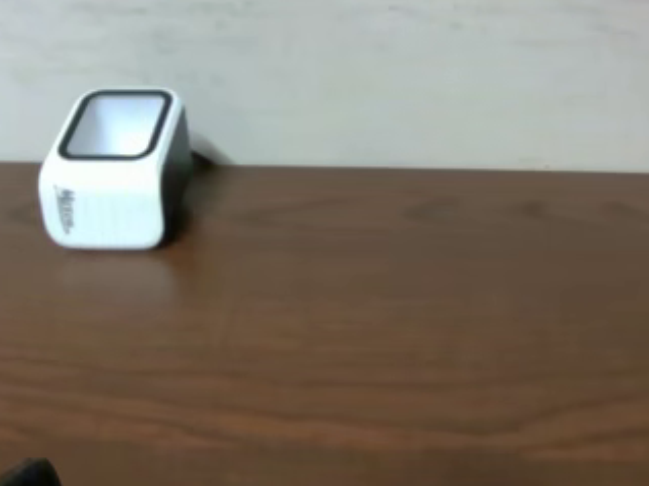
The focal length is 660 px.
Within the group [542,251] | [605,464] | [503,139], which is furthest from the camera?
[503,139]

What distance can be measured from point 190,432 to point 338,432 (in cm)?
7.5

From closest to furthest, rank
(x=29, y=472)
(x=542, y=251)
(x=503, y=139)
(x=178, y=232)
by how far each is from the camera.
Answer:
1. (x=29, y=472)
2. (x=542, y=251)
3. (x=178, y=232)
4. (x=503, y=139)

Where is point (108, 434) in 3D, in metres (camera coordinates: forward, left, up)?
(0.339, 0.108, -0.097)

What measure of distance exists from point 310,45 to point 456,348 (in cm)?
29.3

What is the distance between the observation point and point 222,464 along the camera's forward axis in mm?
316

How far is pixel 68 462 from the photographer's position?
0.323 meters

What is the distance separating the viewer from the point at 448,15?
52.0 cm

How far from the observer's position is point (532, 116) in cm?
55.1

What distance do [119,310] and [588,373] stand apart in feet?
0.951

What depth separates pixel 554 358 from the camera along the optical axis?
365mm

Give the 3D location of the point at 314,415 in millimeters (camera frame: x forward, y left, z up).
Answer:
(340, 5, -90)

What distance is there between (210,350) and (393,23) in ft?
0.988

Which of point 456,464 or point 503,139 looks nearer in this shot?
point 456,464

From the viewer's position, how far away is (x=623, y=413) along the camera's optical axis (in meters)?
0.324

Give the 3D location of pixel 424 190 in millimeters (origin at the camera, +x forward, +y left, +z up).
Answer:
(558, -86, 45)

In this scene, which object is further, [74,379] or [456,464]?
[74,379]

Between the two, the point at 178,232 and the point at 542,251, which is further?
the point at 178,232

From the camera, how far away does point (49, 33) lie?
22.65 inches

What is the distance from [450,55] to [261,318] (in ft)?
0.894

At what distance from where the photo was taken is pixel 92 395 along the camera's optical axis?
363 mm

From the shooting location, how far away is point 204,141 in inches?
23.82

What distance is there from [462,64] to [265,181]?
195 mm
